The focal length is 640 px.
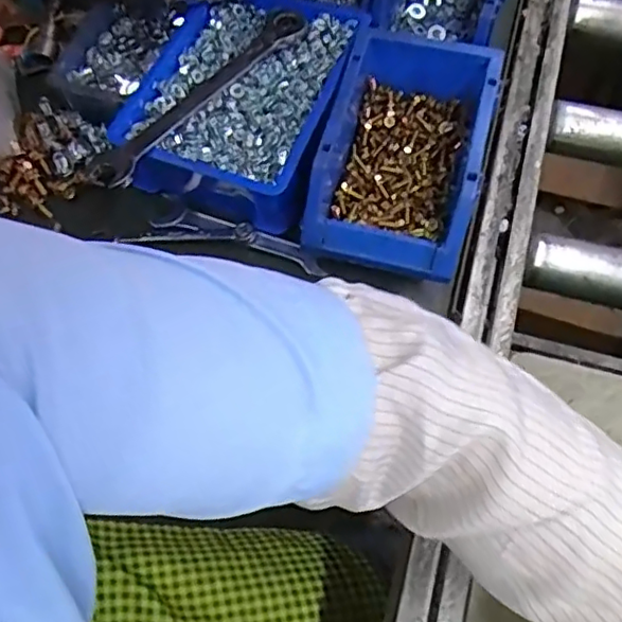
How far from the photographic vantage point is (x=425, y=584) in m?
0.412

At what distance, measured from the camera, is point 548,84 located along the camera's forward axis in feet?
1.869

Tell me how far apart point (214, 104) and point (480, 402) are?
34.3 centimetres

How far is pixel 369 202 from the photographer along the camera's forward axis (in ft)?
1.625

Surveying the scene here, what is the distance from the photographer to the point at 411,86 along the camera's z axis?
51.6 cm

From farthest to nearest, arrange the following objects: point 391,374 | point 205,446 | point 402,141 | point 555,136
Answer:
point 555,136 → point 402,141 → point 391,374 → point 205,446

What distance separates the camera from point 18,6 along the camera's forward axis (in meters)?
0.546

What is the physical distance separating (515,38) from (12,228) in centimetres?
53.2

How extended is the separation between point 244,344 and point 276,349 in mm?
12

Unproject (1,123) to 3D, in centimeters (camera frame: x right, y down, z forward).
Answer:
(-23.7, -14.4, 48.1)

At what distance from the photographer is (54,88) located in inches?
19.95

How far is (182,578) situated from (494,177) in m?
0.415

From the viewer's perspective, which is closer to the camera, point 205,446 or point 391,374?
point 205,446

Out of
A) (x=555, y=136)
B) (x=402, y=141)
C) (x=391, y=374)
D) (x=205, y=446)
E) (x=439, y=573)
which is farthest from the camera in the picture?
(x=555, y=136)

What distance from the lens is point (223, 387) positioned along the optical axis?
0.213m

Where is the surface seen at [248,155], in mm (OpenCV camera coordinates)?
(-48, -118, 481)

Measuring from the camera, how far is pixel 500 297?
1.597ft

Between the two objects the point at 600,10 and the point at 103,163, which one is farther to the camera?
the point at 600,10

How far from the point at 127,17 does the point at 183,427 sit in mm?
465

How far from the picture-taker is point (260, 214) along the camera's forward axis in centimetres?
49.9

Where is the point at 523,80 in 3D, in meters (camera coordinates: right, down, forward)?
(0.194, -0.211, 0.580)

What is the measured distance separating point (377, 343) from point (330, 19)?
0.363m

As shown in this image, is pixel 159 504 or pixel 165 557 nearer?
pixel 159 504
